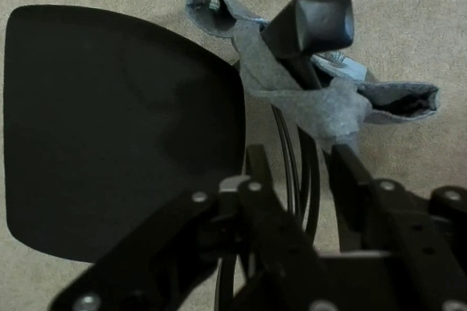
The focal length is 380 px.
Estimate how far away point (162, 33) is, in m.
0.629
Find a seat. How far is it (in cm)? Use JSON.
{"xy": [115, 140], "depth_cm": 64.3}
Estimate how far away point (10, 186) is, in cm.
69.1
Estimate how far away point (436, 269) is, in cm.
8.1
